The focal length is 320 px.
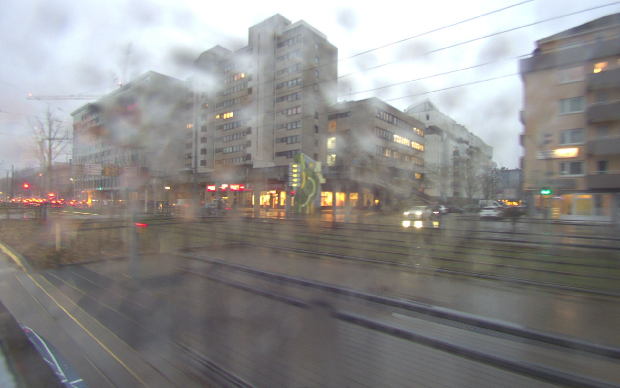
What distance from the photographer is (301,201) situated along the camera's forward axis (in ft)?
148

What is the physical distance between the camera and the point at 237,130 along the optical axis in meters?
75.3

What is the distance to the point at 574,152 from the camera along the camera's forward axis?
2834 cm

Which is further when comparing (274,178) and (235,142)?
(235,142)

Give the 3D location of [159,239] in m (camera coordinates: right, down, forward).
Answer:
(-5.55, 1.73, 12.27)

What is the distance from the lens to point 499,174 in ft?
109

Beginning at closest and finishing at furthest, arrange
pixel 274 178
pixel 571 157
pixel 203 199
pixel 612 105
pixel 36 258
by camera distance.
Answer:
1. pixel 36 258
2. pixel 612 105
3. pixel 571 157
4. pixel 274 178
5. pixel 203 199

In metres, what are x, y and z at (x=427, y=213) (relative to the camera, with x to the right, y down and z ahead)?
(13.04, 2.14, 34.32)

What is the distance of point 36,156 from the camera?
15.5 m

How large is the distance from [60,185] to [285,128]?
38841 millimetres

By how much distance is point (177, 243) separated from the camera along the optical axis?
11.1 m

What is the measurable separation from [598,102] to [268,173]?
37.5 m

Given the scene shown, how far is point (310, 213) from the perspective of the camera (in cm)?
4391

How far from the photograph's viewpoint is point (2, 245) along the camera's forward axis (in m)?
9.31

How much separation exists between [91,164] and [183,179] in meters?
16.5

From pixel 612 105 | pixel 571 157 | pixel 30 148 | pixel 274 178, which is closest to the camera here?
pixel 30 148

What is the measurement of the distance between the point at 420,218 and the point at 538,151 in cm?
1212

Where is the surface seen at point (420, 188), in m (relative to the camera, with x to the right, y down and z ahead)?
(25.77, -1.01, 71.66)

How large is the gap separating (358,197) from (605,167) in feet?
113

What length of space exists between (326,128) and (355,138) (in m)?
7.58

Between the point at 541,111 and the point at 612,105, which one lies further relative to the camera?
the point at 541,111

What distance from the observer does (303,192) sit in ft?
147
